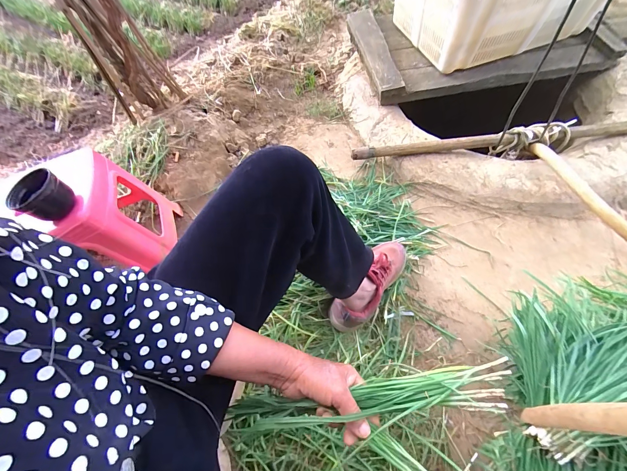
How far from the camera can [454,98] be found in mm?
1073

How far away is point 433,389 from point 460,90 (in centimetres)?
106.7

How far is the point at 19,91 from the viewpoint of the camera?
59.44 inches

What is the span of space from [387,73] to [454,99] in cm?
27.8

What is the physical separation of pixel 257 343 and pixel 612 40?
59.47 inches

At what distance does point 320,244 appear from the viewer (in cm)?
45.7

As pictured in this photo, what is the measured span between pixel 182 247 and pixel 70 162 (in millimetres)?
480

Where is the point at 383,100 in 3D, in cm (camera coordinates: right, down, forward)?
(25.1, -48.2, 104.4)

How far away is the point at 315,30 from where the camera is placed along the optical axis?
1.370 m

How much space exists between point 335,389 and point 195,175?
80.4cm

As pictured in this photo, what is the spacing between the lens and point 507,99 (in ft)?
3.493

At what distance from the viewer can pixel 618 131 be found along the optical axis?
91.1cm

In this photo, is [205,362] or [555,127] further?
[555,127]

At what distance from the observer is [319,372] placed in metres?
0.353

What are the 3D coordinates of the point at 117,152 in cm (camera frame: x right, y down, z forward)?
(-68.1, -28.8, 101.0)

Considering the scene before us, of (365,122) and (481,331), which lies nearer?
(481,331)

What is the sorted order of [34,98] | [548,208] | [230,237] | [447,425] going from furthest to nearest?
[34,98] → [548,208] → [447,425] → [230,237]

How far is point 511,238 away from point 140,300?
901mm

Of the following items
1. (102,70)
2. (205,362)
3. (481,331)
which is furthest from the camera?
(102,70)

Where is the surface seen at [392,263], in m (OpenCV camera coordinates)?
(0.190, 0.068, 0.702)

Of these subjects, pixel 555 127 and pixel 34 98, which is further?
pixel 34 98

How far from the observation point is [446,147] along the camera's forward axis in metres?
0.917

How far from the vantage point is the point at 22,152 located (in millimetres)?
1421
